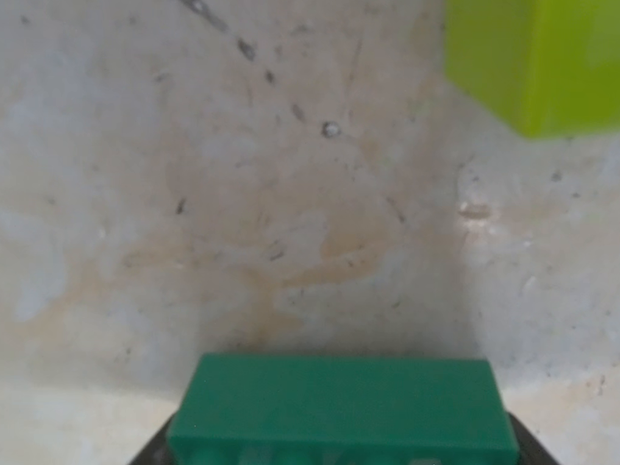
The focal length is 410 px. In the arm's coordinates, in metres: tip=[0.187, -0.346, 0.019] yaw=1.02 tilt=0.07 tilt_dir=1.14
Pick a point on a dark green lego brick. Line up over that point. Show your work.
Dark green lego brick: pixel (342, 400)
Going straight down, the gripper lands at: (331, 424)
Error right in the image ≈ 0.001 m
Error up in the image ≈ 0.019 m
Image right, in the arm's axes = (cos(yaw), sin(yaw)) = (cos(1.02), sin(1.02)) = (0.523, 0.852)
Image up, in the arm's axes = (-sin(yaw), cos(yaw)) = (-0.852, 0.523)
Move = error right · image right + error up · image up = 0.001 · (0.523, 0.852) + 0.019 · (-0.852, 0.523) = (-0.016, 0.011) m
New position = tip + move = (0.187, -0.346) + (-0.016, 0.011) = (0.171, -0.335) m
Length of the move = √((-0.016)² + 0.011²) = 0.019 m
Lined up to begin with (within 0.02 m)? 0.019 < 0.02, so yes
